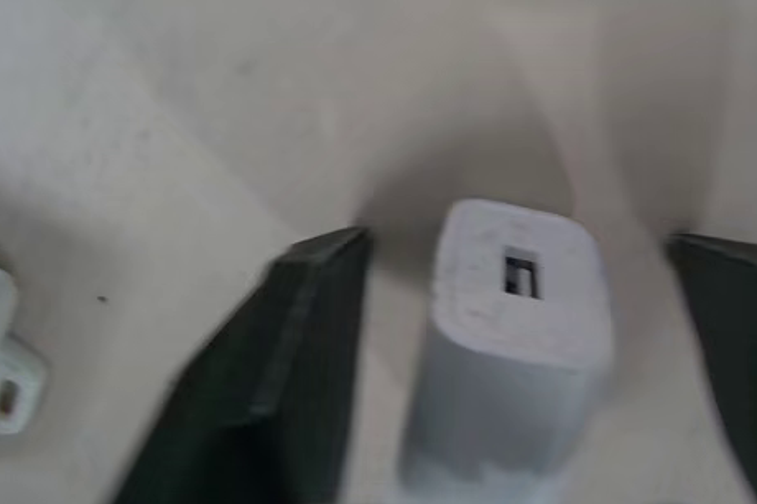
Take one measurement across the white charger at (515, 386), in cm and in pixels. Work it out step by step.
Real span ≈ 2.3 cm
Opposite edges: (419, 369), (594, 400)
Span in the image = √((594 - 419)² + (400 - 369)²) = 178 px
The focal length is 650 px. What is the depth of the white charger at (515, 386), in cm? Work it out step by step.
Distance = focal length × real span / span in the image = 650 × 2.3 / 178 = 8.4 cm
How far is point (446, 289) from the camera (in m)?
0.086
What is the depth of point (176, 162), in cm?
10.6
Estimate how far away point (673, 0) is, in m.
0.088
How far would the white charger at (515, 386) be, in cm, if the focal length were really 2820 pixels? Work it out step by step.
Distance = focal length × real span / span in the image = 2820 × 2.3 / 178 = 36.4 cm
